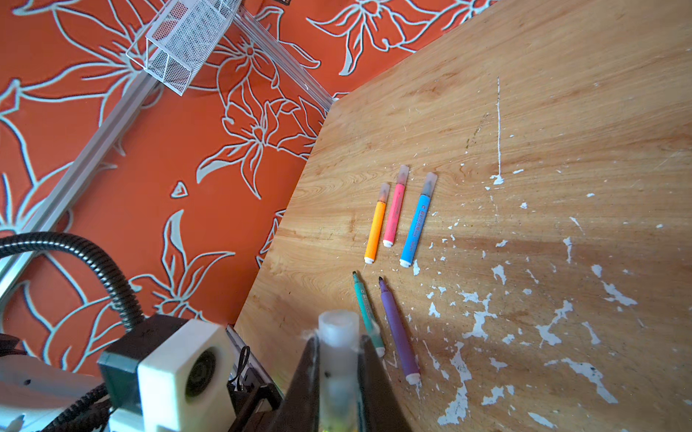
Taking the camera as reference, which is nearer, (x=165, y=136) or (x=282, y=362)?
(x=282, y=362)

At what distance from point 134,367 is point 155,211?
59.3 centimetres

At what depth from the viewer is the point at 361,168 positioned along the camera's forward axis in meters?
0.530

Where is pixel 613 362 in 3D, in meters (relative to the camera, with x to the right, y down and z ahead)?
(0.188, 0.096, 0.183)

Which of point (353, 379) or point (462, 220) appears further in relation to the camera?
point (462, 220)

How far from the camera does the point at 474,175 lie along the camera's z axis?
0.326 m

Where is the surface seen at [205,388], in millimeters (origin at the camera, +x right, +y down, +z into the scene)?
(-67, 77, 119)

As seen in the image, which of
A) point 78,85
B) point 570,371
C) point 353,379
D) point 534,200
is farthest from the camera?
point 78,85

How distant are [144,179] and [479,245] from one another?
684mm

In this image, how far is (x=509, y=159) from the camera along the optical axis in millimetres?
301

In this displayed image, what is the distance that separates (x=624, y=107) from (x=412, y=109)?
30.0 cm

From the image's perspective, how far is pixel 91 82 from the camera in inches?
19.68

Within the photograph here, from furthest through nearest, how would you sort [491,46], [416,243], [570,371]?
[491,46] → [416,243] → [570,371]

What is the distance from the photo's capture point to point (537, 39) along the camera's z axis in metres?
0.346

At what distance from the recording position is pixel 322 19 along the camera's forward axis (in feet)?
2.050

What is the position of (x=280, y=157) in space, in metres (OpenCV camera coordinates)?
(-0.208, -0.175, 0.769)

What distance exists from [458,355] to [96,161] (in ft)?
2.322

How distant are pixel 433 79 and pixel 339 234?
1.108 feet

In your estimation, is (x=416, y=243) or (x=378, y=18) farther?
(x=378, y=18)

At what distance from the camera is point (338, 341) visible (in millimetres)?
83

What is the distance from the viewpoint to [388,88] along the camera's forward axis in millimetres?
601

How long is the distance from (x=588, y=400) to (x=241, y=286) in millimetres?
693

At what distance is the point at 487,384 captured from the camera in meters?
0.227
